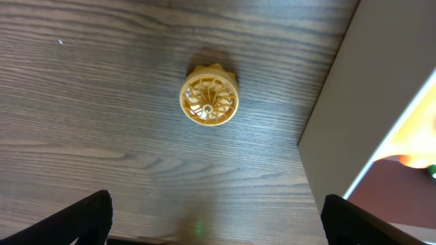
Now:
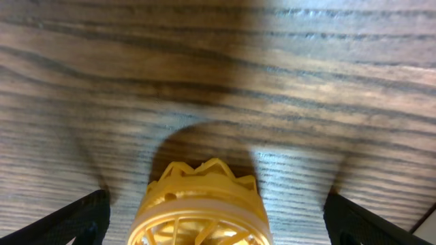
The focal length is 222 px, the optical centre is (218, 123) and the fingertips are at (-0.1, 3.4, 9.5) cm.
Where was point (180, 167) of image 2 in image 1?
[201, 66]
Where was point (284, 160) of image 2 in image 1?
[247, 65]
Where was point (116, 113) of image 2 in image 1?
[175, 41]
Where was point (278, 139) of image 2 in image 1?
[243, 53]
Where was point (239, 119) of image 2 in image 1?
[226, 43]
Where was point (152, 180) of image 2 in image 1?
[188, 73]
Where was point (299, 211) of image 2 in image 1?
[257, 95]
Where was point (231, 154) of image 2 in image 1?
[224, 61]
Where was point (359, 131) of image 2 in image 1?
[277, 49]
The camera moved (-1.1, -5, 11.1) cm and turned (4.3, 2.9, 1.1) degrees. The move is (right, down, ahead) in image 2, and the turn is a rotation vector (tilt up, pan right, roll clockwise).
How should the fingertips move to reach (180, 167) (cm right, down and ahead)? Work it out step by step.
In image 1: (201, 66)
Lens distortion: small
Corrected for the turn = (201, 66) rotated by (-4.3, -2.9, -1.1) degrees = (189, 84)
Shift in y = 84 - 167 = -83 px
Pixels from centre = 84 - 123 = -39 px
Depth = (focal length × move down - pixels from centre × move ahead) / shift = (222 × (-5) - (-39) × 11.1) / (-83) = (-1110 - (-432.9)) / (-83) = -677.1 / (-83) = 8.2 cm
Right of the camera = (x - centre x) × depth / focal length = (180 - 218) × 8.2 / 222 = -1.4 cm
Down from the camera = (y - centre y) × depth / focal length = (167 - 123) × 8.2 / 222 = 1.6 cm
Offset = (right, down, depth) - fingertips = (-1.4, 1.6, 8.2) - (-0.1, 3.4, 9.5) = (-1.3, -1.8, -1.3) cm
Between the fingers? no
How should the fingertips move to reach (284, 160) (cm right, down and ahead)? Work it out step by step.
In image 1: (247, 65)
Lens distortion: small
Corrected for the turn = (247, 65) rotated by (-4.3, -2.9, -1.1) degrees = (234, 82)
Shift in y = 82 - 160 = -78 px
Pixels from centre = 82 - 123 = -41 px
Depth = (focal length × move down - pixels from centre × move ahead) / shift = (222 × (-5) - (-41) × 11.1) / (-78) = (-1110 - (-455.1)) / (-78) = -654.9 / (-78) = 8.4 cm
Right of the camera = (x - centre x) × depth / focal length = (284 - 218) × 8.4 / 222 = 2.5 cm
Down from the camera = (y - centre y) × depth / focal length = (160 - 123) × 8.4 / 222 = 1.4 cm
Offset = (right, down, depth) - fingertips = (2.5, 1.4, 8.4) - (-0.1, 3.4, 9.5) = (2.6, -2.0, -1.1) cm
Between the fingers? no
